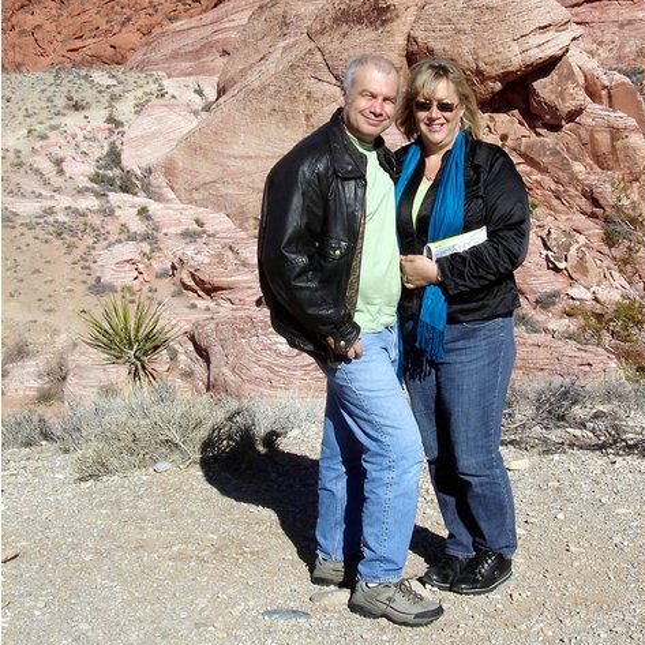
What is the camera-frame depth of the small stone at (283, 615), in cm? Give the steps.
Opposite edges: (262, 615), (310, 615)
True size across the view ≈ 19.5 cm
Apparent size = 310 − 262 = 48 px
Focal length ≈ 900 px
Distance = focal length × true size / apparent size = 900 × 19.5 / 48 = 365.6 cm
